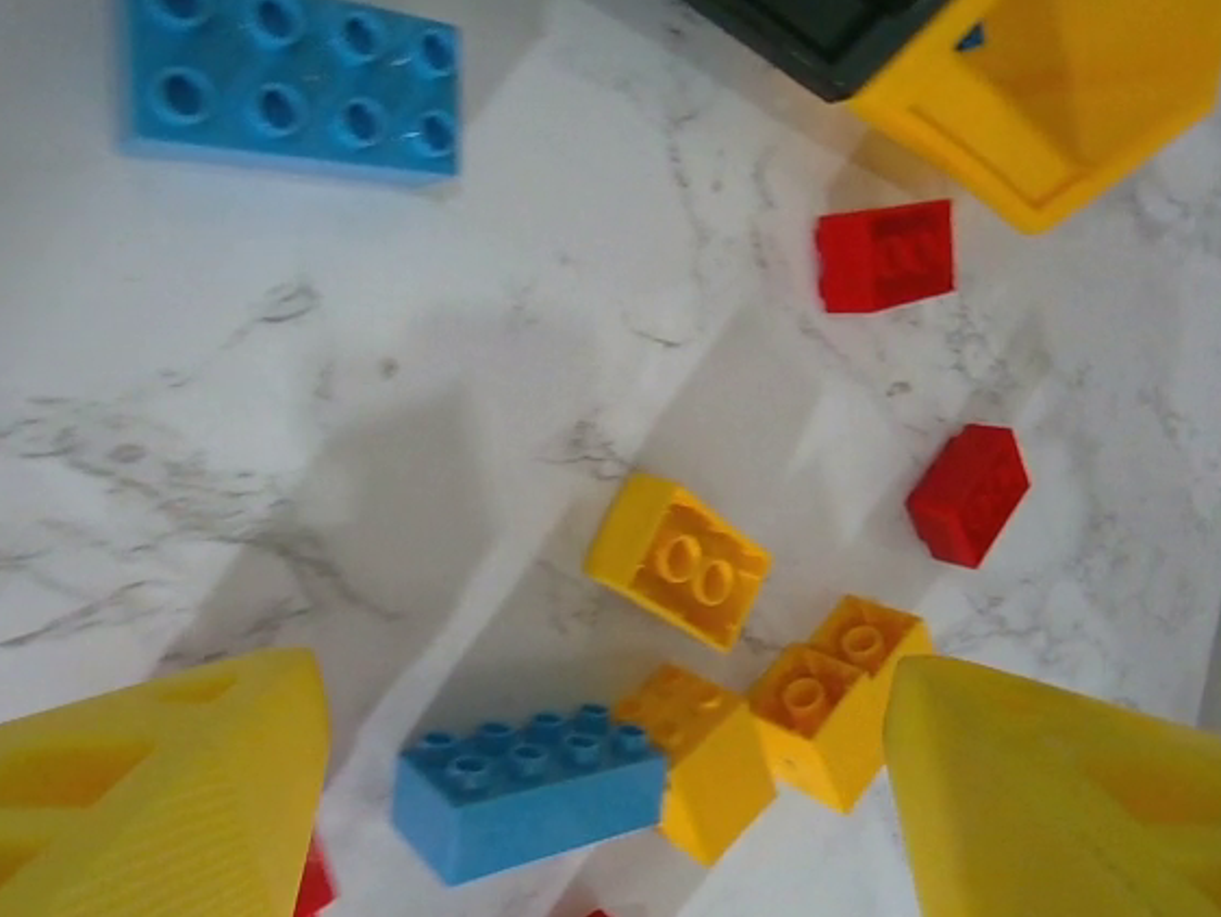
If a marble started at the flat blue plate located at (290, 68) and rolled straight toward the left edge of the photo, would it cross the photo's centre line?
no
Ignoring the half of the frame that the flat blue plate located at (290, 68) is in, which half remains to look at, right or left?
right
